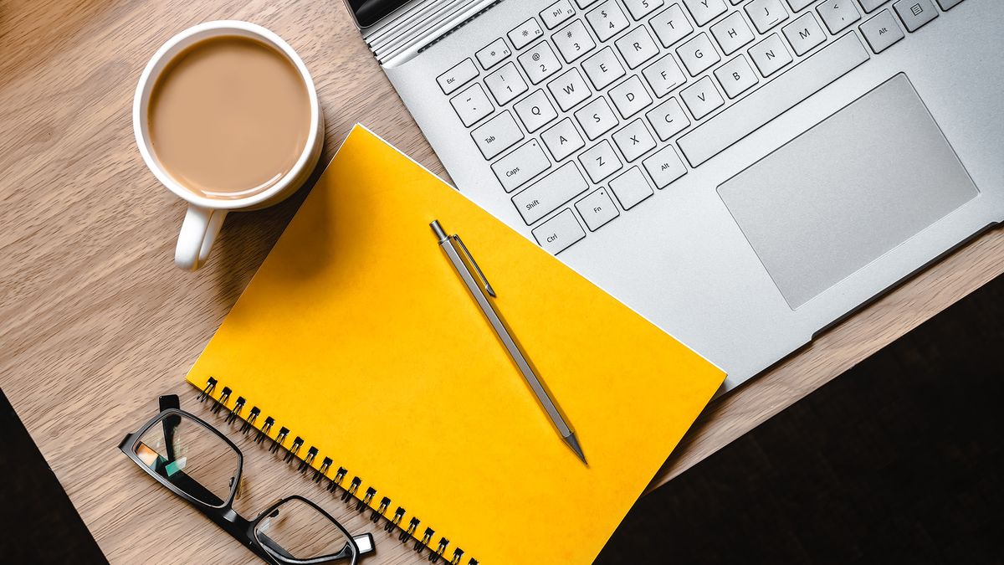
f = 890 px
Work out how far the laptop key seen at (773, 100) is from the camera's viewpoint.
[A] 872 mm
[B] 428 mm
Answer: [B] 428 mm
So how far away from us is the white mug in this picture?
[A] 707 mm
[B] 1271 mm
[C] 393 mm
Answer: [C] 393 mm
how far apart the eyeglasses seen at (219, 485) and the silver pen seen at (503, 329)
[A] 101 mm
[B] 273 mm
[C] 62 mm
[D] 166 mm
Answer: [D] 166 mm
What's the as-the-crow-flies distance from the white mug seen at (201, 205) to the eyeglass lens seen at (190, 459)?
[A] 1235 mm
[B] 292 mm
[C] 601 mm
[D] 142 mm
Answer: [D] 142 mm
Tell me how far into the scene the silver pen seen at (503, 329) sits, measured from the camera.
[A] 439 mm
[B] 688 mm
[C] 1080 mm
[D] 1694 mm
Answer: [A] 439 mm
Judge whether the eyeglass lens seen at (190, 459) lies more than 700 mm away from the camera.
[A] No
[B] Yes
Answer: [A] No
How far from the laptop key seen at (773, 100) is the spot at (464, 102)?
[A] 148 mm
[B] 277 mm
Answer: [A] 148 mm
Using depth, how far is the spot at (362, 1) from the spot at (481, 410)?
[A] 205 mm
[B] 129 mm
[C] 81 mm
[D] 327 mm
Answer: [A] 205 mm
